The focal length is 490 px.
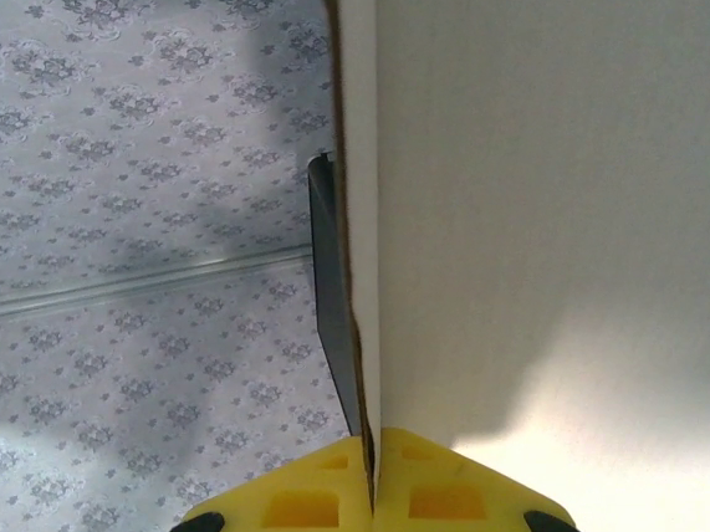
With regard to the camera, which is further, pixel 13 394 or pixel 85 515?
pixel 13 394

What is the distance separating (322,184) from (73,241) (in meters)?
0.46

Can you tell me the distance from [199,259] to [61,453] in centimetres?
36.1

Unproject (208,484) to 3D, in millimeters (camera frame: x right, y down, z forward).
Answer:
(-220, 327, 723)

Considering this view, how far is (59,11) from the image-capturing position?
0.43m

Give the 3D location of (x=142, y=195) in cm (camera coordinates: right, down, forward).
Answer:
(-29.0, -9.6, 67.0)

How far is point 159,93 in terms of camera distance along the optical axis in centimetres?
53.0

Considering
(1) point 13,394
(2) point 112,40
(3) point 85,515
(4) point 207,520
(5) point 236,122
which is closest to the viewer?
(4) point 207,520

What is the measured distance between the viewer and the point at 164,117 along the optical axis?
0.56 metres

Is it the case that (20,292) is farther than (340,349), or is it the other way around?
(20,292)

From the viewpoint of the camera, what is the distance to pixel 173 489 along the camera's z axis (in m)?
0.72

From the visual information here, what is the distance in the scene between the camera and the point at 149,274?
2.760 ft

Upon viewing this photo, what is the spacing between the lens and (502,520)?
6.0 cm

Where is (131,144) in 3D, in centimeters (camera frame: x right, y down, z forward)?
(-26.5, -14.4, 58.3)

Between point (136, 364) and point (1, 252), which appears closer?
point (1, 252)

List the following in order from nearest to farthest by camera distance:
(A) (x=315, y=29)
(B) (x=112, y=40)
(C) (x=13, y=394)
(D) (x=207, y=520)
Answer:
1. (D) (x=207, y=520)
2. (B) (x=112, y=40)
3. (A) (x=315, y=29)
4. (C) (x=13, y=394)

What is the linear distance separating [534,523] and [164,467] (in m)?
0.79

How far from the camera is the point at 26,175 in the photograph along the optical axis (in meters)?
0.58

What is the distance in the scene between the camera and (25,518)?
2.243 ft

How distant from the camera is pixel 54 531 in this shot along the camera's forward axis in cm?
67.9

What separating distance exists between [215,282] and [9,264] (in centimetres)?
30.2

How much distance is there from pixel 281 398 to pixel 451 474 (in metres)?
0.75

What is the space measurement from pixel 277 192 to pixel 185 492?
469 millimetres
